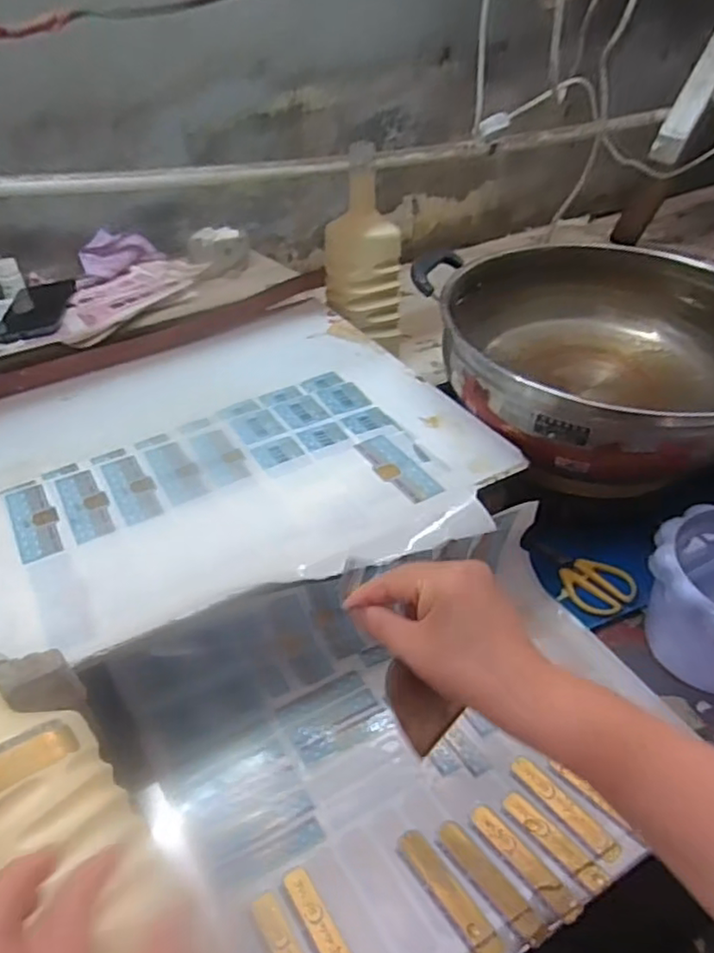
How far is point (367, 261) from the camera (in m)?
0.722
